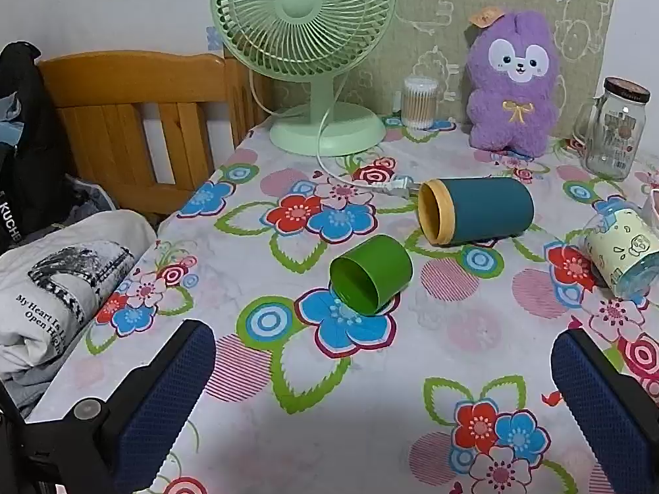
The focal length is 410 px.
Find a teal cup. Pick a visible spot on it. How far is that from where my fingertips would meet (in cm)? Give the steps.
Where the fingertips would meet: at (380, 314), depth ~ 13.1 cm
Teal cup: at (476, 211), depth ~ 37.8 cm
Ahead = object depth - fingertip depth = 37.8 - 13.1 = 24.7 cm
Right of the fingertips ~ 9.1 cm
Down from the fingertips ~ -3.2 cm
Total distance = sqrt(ahead**2 + right**2 + down**2) = sqrt(24.7**2 + 9.1**2 + (-3.2)**2) = 26.5 cm
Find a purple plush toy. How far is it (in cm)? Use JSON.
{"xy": [515, 82], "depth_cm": 53.3}
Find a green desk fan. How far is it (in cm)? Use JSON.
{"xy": [305, 26], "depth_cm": 41.2}
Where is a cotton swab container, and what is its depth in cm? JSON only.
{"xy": [420, 102], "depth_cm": 61.7}
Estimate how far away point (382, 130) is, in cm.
61.3
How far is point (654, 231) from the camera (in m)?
0.340
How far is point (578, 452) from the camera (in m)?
0.216
